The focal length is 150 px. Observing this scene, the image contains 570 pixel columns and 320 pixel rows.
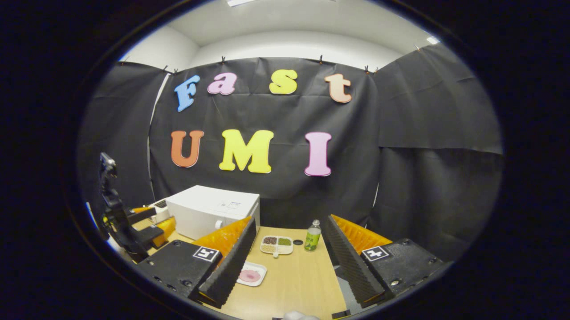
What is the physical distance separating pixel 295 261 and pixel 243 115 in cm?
96.9

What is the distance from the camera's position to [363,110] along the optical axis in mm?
780

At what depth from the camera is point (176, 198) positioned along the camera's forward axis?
51.2 cm

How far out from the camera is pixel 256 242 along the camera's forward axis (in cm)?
61.7

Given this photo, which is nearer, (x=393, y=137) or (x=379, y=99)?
(x=393, y=137)

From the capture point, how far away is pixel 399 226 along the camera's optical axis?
21.43 inches

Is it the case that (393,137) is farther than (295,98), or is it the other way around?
(295,98)

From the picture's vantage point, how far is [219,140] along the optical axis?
33.81 inches

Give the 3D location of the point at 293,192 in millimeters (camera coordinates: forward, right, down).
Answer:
(863, 43, 200)

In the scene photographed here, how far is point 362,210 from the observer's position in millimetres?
846

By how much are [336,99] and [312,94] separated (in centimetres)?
15.7

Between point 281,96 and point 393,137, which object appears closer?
point 393,137

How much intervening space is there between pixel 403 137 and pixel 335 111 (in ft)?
1.50

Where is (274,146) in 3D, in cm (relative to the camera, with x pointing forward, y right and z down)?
(85.4, -7.4, -11.7)

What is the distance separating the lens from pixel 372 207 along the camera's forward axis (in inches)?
33.11

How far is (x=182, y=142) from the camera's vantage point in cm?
80.6

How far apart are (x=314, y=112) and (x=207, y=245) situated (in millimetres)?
885

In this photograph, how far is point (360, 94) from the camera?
0.76 meters

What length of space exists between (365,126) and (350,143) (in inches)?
6.73

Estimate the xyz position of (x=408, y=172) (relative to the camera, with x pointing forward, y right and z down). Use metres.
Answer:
(0.557, 0.655, 0.054)

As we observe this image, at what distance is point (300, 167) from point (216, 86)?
0.90 metres
